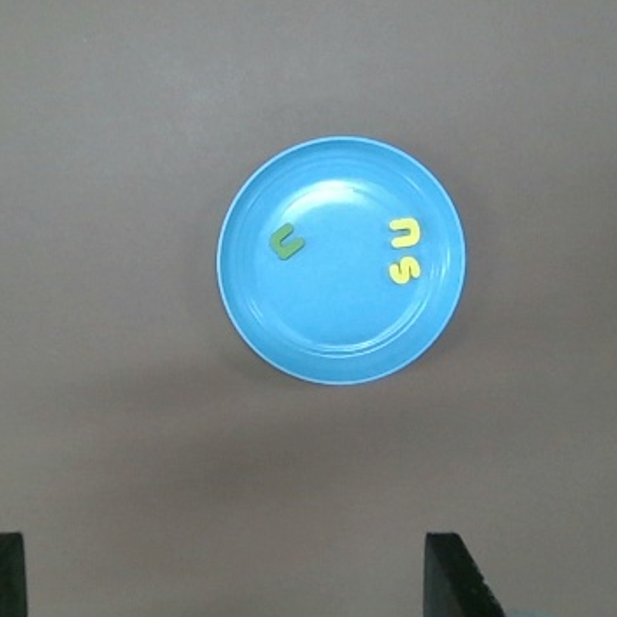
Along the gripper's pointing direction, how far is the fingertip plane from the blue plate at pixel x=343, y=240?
39.8 cm

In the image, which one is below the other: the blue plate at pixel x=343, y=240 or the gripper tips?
The gripper tips

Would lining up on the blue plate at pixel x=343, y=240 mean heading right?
Yes

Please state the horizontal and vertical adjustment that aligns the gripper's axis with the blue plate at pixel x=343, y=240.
Right 7.0 cm / up 6.9 cm

